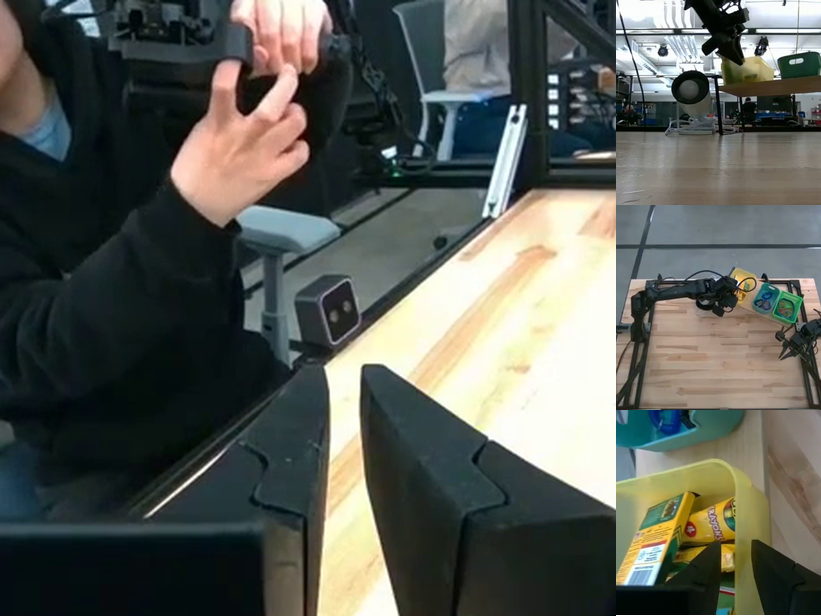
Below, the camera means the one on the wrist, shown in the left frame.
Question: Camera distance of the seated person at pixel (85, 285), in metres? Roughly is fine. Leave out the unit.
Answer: 0.47

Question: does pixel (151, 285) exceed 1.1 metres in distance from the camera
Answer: No.

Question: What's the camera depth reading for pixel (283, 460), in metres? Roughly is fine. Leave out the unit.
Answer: 0.07

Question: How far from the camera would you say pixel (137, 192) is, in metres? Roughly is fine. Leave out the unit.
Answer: 0.59

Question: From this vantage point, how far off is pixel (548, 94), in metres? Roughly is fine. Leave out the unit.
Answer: 0.72

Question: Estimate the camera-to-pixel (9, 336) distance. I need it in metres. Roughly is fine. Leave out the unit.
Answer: 0.50

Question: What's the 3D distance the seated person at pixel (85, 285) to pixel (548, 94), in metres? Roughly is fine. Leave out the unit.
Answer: 0.59

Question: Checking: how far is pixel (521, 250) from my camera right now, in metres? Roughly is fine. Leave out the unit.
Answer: 0.59

